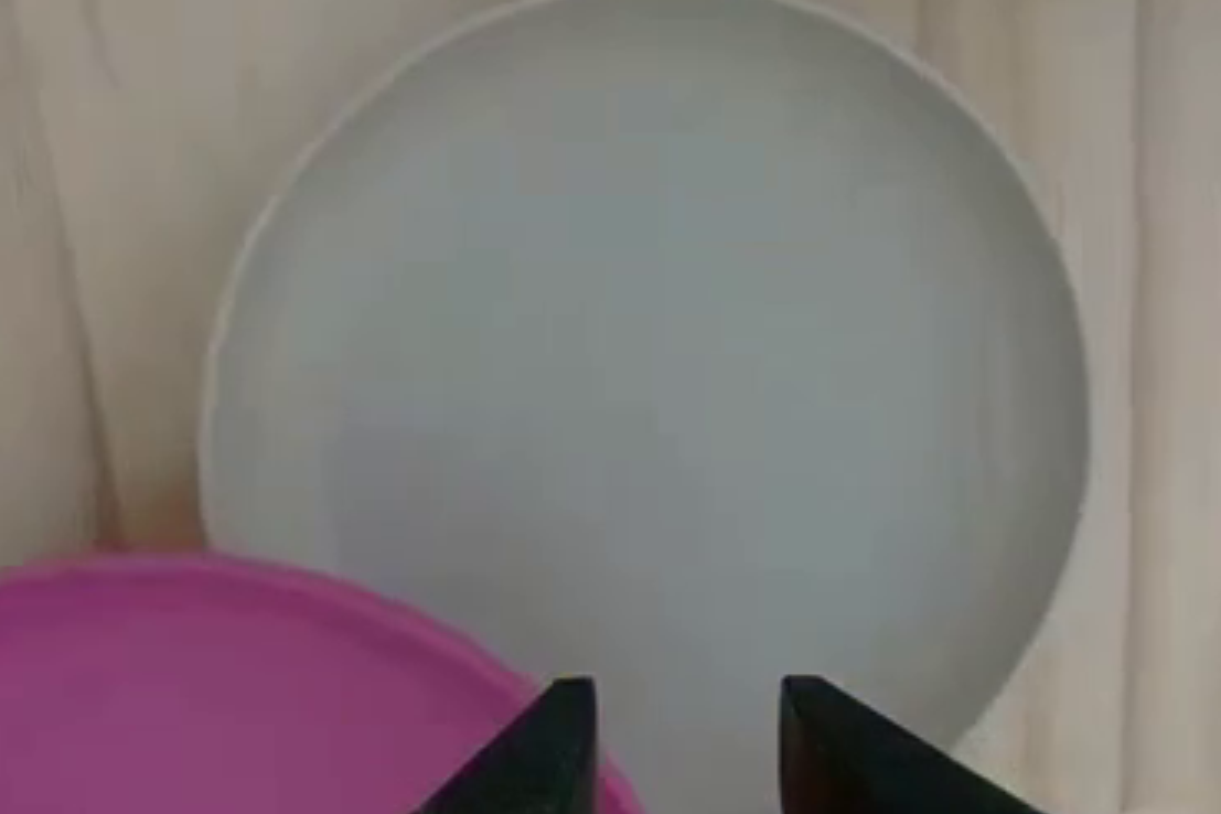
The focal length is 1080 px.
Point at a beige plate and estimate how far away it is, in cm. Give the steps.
Position in the image: (656, 345)
Edge pixels: (327, 137), (1037, 630)
Size in the image = √((1037 − 327)² + (630 − 137)²) = 864 px
Real size ≈ 21.5 cm
Distance from the camera = focal length × real size ÷ size in the image = 1080 × 21.5 ÷ 864 = 26.9 cm
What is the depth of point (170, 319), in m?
0.239
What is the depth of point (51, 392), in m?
0.238
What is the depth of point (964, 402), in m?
0.273
